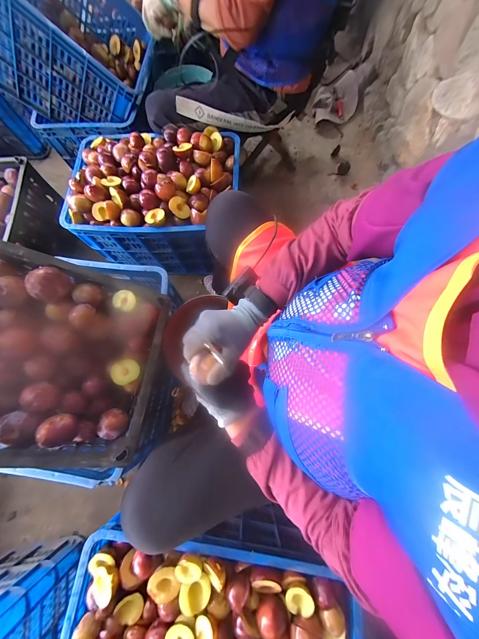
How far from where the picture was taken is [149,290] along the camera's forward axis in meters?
0.492

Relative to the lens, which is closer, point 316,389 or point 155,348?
point 316,389

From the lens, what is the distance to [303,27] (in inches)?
24.26

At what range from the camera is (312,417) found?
23.1 centimetres

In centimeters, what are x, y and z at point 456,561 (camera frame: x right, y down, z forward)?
(11.5, 12.8, 11.9)

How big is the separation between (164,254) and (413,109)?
1.029 metres

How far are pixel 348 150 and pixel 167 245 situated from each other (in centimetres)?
105.9

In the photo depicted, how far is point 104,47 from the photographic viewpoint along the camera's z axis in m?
0.816

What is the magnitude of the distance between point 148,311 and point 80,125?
0.799 m

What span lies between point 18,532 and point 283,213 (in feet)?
5.485

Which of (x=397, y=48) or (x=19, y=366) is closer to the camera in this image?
(x=19, y=366)

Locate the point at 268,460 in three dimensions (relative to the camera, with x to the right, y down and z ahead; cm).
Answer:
(3.9, 19.4, 30.7)

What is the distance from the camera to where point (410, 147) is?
2.599 feet

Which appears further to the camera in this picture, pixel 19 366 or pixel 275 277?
pixel 19 366

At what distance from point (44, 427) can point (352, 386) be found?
0.515 m

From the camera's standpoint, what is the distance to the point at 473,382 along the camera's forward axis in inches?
4.70

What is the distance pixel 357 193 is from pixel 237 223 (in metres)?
0.869

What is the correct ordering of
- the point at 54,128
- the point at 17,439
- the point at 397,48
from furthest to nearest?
the point at 397,48 > the point at 54,128 > the point at 17,439

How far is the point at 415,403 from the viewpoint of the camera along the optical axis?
15.1 centimetres

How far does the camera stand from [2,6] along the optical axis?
55.7 cm

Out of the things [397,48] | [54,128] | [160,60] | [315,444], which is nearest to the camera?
[315,444]

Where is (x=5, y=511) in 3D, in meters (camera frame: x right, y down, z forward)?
(-0.849, 0.698, 0.812)

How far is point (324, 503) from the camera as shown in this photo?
0.273 metres
